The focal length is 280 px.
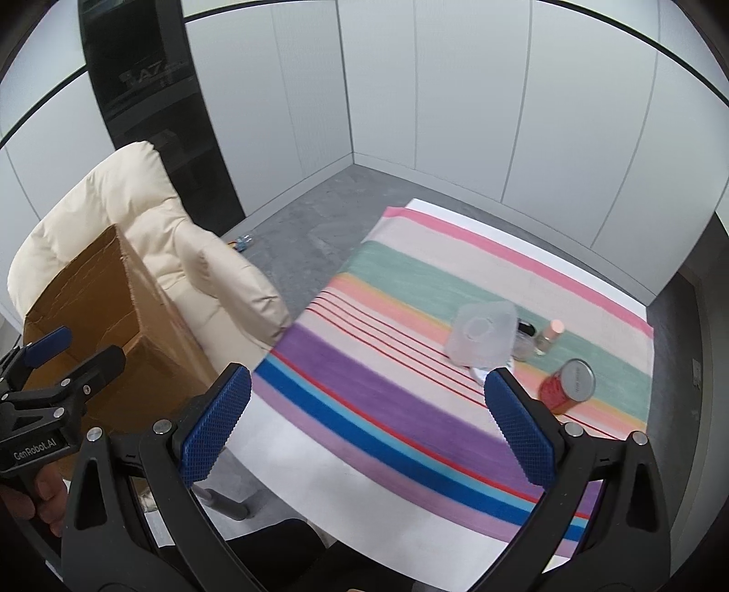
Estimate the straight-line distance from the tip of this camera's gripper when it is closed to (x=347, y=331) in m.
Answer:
0.24

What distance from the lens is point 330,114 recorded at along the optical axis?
1.25 meters

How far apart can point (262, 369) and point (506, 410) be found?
32.2 centimetres

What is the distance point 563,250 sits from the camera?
103.2 cm

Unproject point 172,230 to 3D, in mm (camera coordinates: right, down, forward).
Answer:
(-391, -113, 465)

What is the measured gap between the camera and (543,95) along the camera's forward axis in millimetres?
673

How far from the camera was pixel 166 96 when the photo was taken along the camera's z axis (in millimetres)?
609

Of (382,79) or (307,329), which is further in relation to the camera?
(382,79)

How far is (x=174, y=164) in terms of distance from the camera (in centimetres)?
79.0

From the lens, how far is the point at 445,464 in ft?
0.83

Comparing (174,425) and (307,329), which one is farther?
(307,329)

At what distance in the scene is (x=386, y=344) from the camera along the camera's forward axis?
354 millimetres

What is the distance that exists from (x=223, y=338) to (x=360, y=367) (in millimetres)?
254

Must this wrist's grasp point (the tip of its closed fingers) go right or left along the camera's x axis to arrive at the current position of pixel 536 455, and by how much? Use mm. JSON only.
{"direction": "right", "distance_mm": 49}

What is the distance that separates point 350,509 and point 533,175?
1.21m

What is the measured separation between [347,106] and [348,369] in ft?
4.75

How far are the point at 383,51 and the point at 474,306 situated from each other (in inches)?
48.55

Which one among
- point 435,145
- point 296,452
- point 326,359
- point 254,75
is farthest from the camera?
point 435,145

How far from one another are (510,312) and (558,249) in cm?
104.3

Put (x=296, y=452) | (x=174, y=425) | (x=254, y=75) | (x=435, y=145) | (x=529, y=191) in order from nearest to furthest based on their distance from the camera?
(x=174, y=425) → (x=296, y=452) → (x=254, y=75) → (x=529, y=191) → (x=435, y=145)

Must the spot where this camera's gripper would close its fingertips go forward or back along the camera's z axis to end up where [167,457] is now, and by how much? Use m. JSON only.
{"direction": "back", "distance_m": 0.080}

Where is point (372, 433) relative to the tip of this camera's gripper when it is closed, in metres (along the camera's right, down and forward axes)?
(0.007, 0.128, 0.155)

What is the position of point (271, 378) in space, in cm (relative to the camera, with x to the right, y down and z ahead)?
(-12.0, 11.7, 33.1)

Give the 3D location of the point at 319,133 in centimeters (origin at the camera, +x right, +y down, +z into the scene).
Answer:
(-23.7, -77.9, 126.6)

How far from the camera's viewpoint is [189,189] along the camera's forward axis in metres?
0.90

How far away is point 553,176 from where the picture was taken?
34.12 inches

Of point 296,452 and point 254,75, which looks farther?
point 254,75
